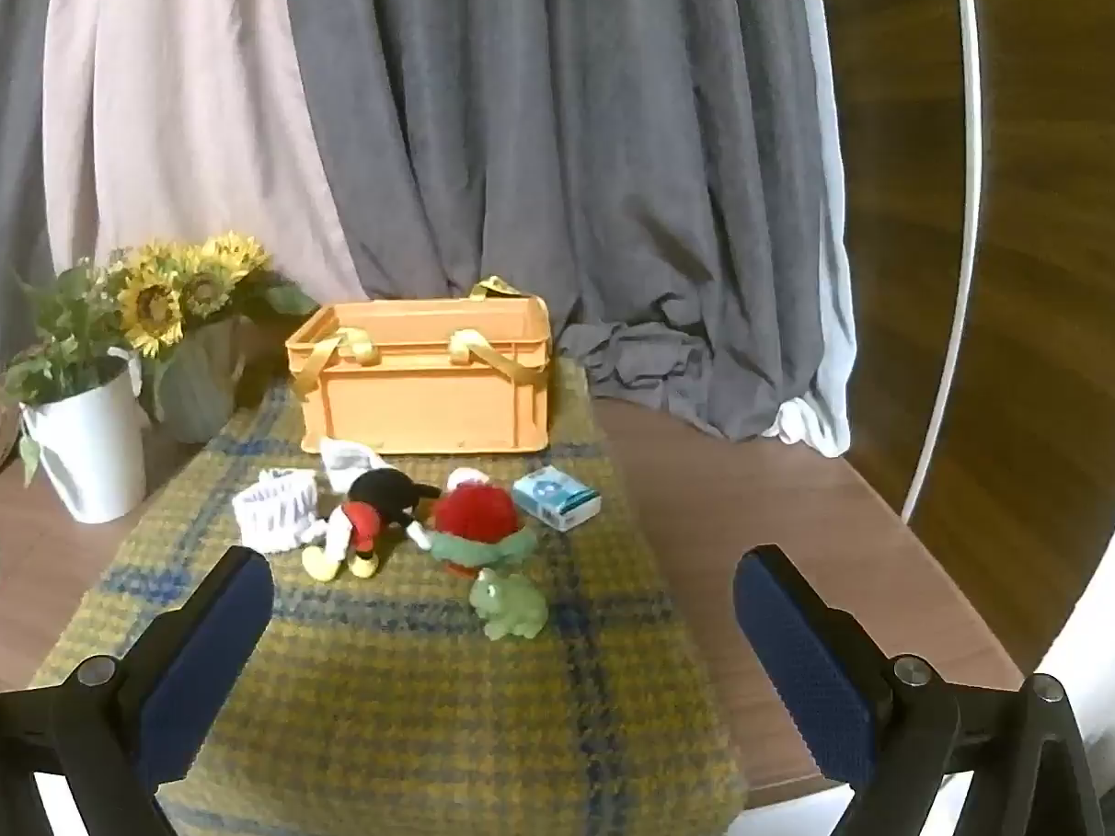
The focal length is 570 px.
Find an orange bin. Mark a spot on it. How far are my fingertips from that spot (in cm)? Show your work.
Where the fingertips would meet: at (505, 539), depth ≈ 12.9 cm
Orange bin: at (392, 375), depth ≈ 61.6 cm
Ahead = object depth - fingertip depth = 61.6 - 12.9 = 48.7 cm
Right of the fingertips ≈ -11.9 cm
Down from the fingertips ≈ -4.5 cm
Distance = sqrt(ahead^2 + right^2 + down^2) = sqrt(48.7^2 + (-11.9)^2 + (-4.5)^2) = 50.3 cm
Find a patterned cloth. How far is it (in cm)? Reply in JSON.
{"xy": [392, 770], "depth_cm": 28.2}
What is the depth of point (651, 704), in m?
0.33
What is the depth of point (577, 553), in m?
0.49
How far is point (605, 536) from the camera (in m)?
0.51
